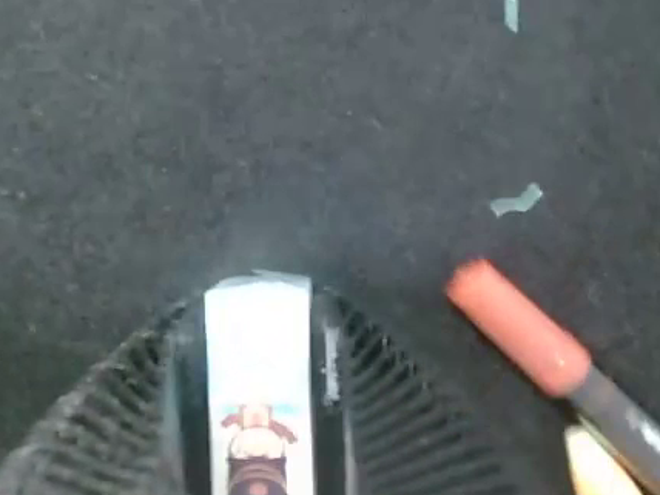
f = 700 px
distance camera to the surface at (233,13) - 123 millimeters
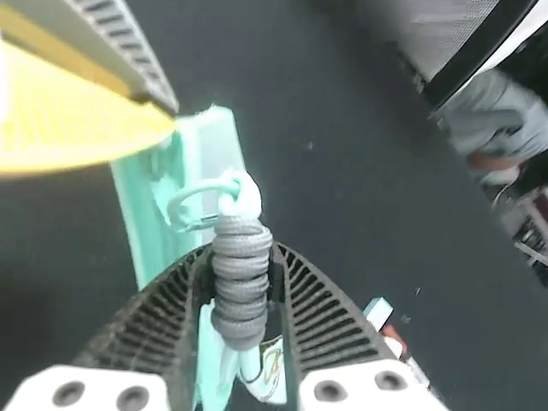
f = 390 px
distance camera to the surface at (47,334) - 264 millimeters
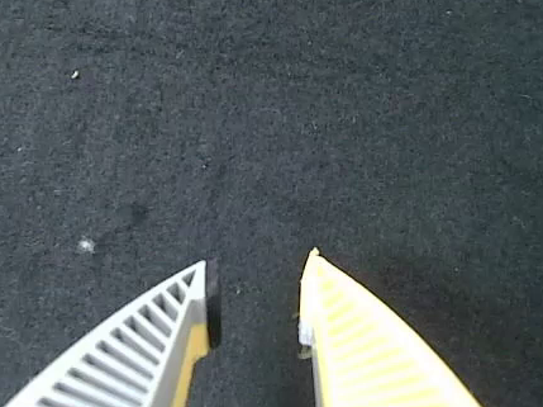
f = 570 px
distance camera to the surface at (258,166) - 170 millimeters
